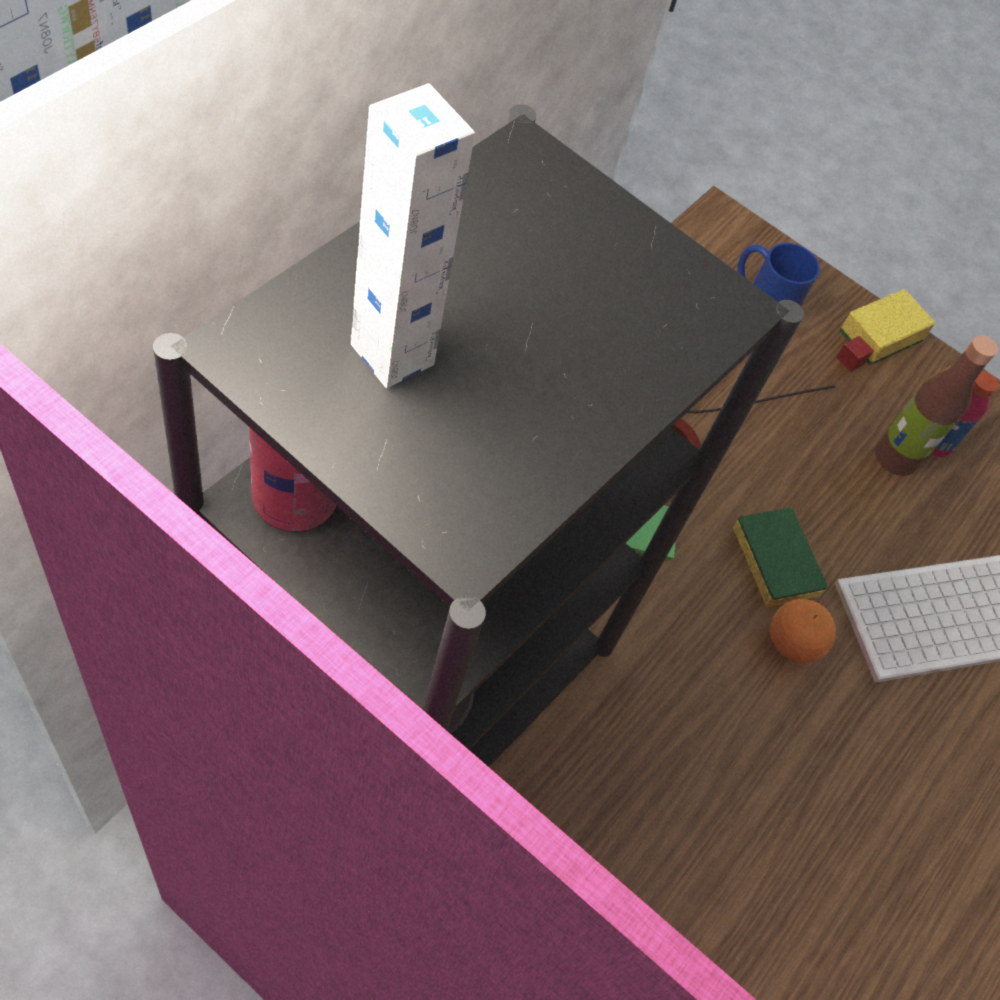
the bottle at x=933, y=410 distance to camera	1.43 meters
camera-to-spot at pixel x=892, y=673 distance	1.37 meters
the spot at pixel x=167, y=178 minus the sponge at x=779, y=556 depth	-0.40 meters
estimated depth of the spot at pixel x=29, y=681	1.41 meters
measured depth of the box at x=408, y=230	0.64 meters
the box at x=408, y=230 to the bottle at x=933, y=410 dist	0.97 meters
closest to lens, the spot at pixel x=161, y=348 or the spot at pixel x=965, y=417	the spot at pixel x=161, y=348
